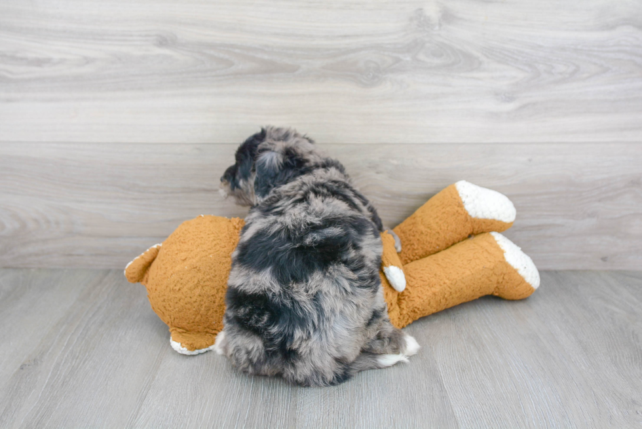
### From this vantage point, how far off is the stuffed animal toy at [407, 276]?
about 51.6 centimetres

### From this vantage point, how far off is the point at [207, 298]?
about 46.4 centimetres

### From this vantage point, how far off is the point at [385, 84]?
about 54.2 centimetres

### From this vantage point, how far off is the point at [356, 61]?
about 53.6 centimetres

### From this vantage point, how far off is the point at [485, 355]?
about 46.8 centimetres

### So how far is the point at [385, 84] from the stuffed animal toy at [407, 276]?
about 20.1 centimetres

